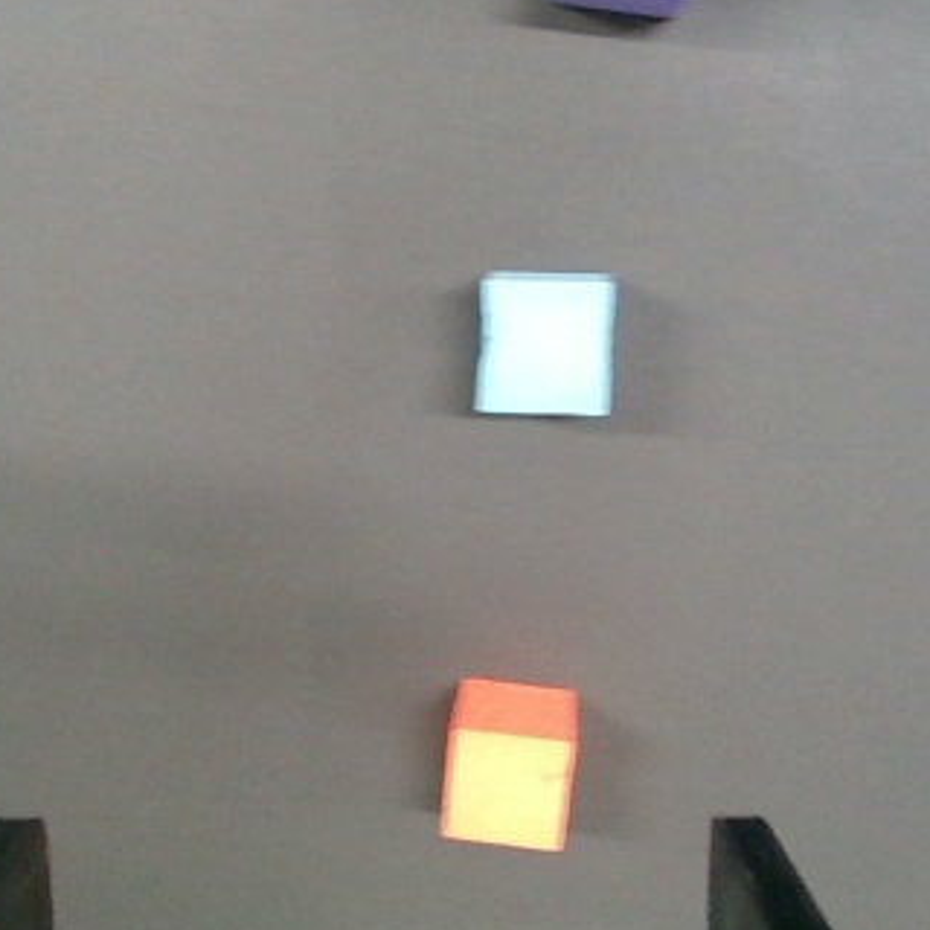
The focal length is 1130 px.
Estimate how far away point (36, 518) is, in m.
0.630
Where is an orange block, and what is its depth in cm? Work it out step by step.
Pixel: (512, 759)
Edges: (501, 845), (520, 683)
Size in the image = √((520 − 501)² + (845 − 683)²) = 163 px
Physical size ≈ 8.4 cm
Depth = focal length × physical size / size in the image = 1130 × 8.4 / 163 = 58.2 cm
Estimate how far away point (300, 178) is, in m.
0.571
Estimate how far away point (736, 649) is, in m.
0.601
